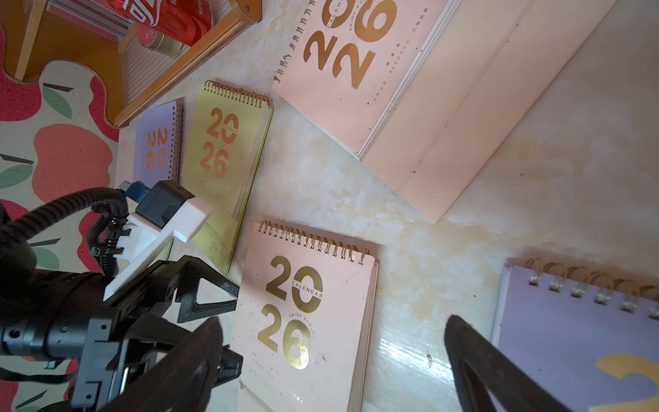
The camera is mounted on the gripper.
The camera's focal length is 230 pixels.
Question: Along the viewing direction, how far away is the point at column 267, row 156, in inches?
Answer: Close to 10.8 in.

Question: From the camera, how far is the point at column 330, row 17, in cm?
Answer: The camera is 22.2 cm from the point at column 330, row 17.

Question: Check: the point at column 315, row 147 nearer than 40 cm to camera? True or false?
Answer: true

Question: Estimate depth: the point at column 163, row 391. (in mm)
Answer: Somewhere near 67 mm.

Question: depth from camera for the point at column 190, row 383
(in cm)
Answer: About 8.0 cm.

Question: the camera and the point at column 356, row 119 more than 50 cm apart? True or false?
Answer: false

